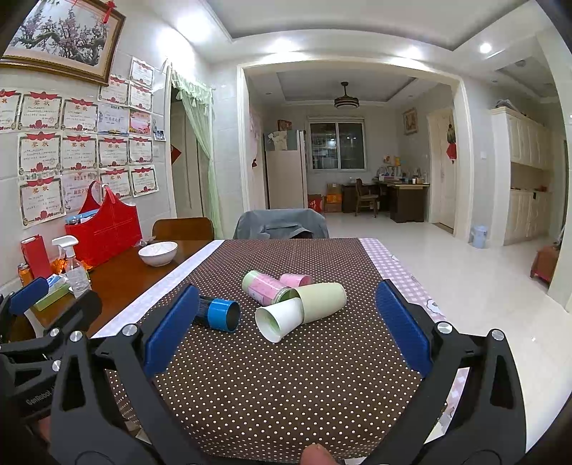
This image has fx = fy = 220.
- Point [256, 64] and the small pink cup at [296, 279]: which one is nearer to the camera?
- The small pink cup at [296, 279], I think.
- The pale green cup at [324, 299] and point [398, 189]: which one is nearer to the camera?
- The pale green cup at [324, 299], I think.
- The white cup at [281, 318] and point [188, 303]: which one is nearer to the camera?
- Point [188, 303], I think.
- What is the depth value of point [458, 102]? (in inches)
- Around 82.6 in.
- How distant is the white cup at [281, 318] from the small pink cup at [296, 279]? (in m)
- Close to 0.146 m.
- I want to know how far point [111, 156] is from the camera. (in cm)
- About 96.3 cm.
